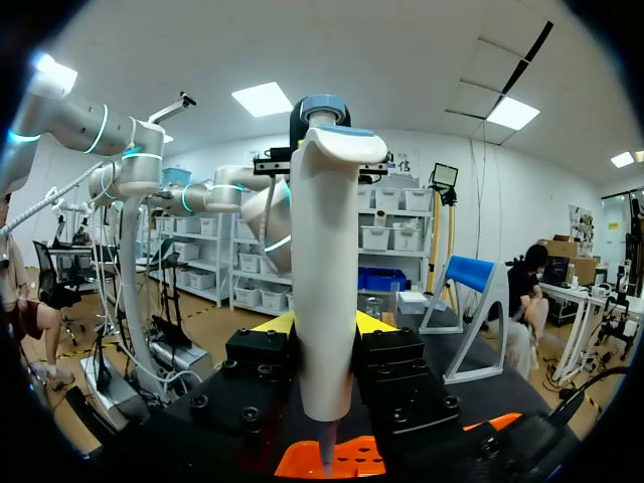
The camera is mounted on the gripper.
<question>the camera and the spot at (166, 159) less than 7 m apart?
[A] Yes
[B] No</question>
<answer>[A] Yes</answer>
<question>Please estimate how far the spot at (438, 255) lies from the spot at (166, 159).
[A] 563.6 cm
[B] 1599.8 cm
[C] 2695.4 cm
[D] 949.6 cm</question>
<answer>[A] 563.6 cm</answer>
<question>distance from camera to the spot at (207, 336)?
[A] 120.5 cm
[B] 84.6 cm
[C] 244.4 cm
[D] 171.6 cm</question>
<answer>[D] 171.6 cm</answer>
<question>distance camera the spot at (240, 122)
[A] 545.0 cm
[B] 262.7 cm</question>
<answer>[B] 262.7 cm</answer>
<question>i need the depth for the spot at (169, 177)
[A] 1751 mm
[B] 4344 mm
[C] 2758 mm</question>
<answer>[C] 2758 mm</answer>
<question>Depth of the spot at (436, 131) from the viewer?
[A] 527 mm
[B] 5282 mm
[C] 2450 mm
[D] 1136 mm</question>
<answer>[C] 2450 mm</answer>
